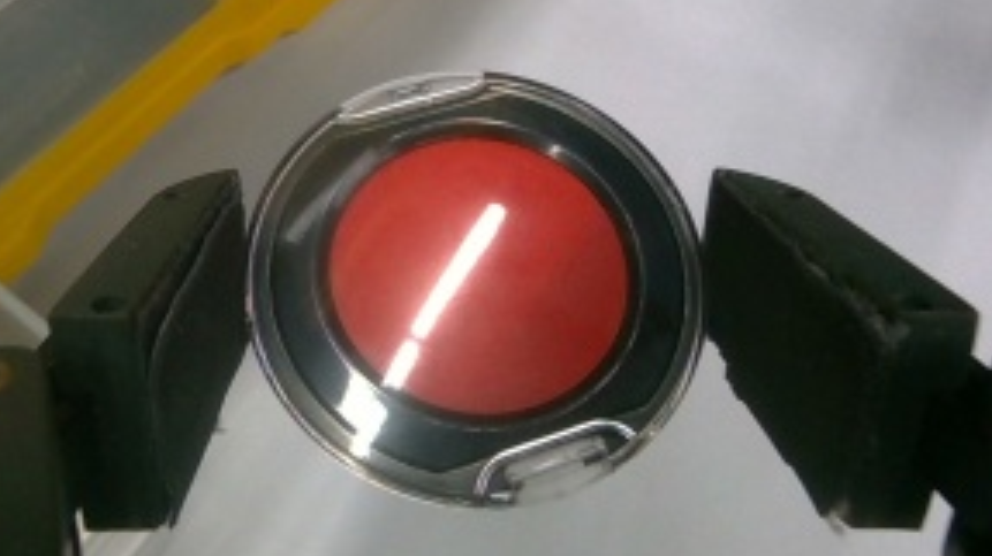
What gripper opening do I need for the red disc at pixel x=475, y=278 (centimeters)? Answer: The red disc at pixel x=475, y=278: about 3.4 cm.
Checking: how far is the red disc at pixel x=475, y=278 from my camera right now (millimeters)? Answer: I'd say 87 mm.
